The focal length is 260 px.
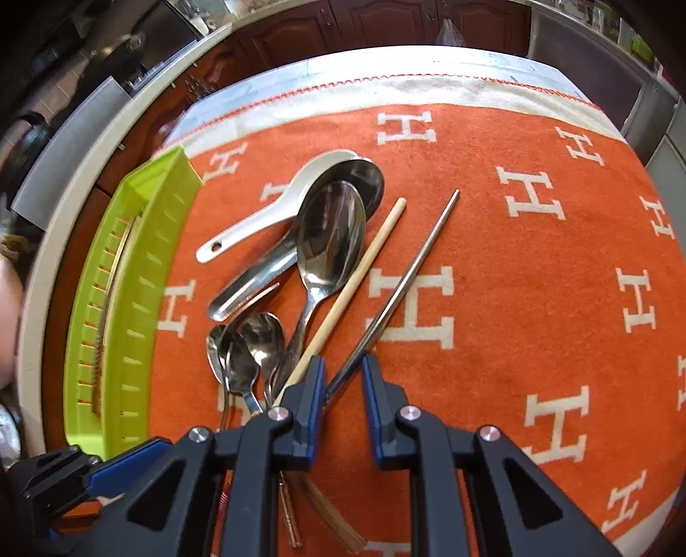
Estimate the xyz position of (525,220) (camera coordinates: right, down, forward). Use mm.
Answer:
(113, -47, 131)

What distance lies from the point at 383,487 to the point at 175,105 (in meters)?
0.75

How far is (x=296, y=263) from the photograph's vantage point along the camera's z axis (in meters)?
0.15

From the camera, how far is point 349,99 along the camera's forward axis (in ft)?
0.68

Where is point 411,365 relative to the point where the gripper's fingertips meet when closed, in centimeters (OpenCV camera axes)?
(3.2, -0.2, -0.6)

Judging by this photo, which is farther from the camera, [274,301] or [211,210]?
[211,210]

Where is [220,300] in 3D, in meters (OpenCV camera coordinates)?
(-0.067, 0.003, 0.131)

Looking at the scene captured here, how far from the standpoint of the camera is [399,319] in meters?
0.13

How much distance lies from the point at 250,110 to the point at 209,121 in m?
0.09

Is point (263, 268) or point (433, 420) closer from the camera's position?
point (433, 420)

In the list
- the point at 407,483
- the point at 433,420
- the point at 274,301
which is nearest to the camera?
the point at 433,420

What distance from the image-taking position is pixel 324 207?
14.0 centimetres

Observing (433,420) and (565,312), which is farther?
(565,312)

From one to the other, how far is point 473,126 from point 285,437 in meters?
0.24

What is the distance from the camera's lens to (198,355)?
0.15 metres

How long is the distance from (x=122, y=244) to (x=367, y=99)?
11.76 inches

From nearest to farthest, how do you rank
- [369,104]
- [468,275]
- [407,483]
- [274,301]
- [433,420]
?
1. [433,420]
2. [407,483]
3. [468,275]
4. [274,301]
5. [369,104]

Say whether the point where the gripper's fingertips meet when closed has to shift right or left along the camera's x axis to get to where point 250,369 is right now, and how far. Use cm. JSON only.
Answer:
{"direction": "left", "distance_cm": 5.3}

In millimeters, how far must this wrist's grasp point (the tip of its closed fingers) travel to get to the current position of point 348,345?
12

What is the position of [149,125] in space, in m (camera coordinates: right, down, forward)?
(-0.404, -0.354, 0.341)

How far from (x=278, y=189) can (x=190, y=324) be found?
11.9cm

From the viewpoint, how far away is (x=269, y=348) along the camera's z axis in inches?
5.39

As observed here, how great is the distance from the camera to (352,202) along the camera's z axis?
134 mm

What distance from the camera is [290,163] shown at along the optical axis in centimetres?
18.9

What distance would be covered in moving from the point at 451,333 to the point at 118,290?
210mm

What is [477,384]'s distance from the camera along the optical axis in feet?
0.37

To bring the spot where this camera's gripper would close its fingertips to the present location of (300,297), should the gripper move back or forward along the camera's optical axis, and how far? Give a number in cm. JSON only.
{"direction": "forward", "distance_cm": 2.0}
